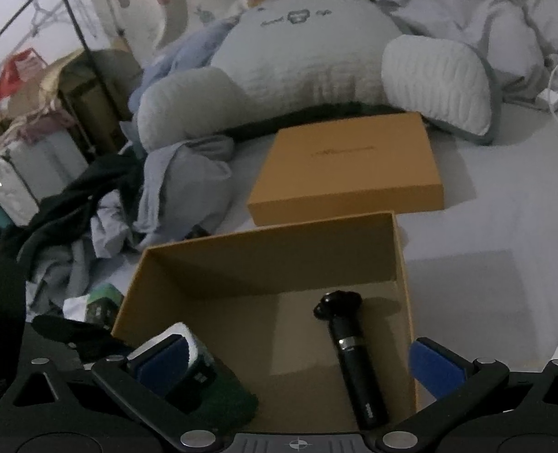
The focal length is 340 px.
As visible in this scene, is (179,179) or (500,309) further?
(179,179)

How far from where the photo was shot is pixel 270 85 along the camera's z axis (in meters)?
0.66

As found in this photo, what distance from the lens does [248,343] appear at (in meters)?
0.38

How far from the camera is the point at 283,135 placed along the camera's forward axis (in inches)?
25.90

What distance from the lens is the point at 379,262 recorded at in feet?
1.18

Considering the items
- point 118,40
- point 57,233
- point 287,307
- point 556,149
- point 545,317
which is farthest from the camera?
point 118,40

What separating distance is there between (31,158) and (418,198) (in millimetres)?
1285

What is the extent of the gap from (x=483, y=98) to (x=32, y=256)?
0.84 metres

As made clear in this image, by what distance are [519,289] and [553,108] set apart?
53.8 cm

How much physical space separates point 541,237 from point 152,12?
153.8 centimetres

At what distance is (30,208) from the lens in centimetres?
109.6

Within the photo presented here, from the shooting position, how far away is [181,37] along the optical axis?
4.155ft

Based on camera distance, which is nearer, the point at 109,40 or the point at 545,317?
the point at 545,317

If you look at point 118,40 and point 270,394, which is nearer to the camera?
point 270,394

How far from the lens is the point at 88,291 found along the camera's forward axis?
1.836 feet

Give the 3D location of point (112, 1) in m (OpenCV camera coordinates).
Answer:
(-0.774, -1.051, 1.195)

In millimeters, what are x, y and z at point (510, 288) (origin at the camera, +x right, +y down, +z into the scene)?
(259, 64, 319)

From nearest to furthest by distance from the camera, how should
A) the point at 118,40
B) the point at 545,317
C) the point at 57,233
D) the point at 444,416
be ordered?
the point at 444,416 < the point at 545,317 < the point at 57,233 < the point at 118,40

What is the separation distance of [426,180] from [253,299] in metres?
0.28

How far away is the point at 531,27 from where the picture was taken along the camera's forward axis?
0.62 meters

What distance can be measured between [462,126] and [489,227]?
219mm

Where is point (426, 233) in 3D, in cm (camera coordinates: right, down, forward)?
(19.2, 0.6, 42.3)

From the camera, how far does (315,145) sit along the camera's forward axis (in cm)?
59.1
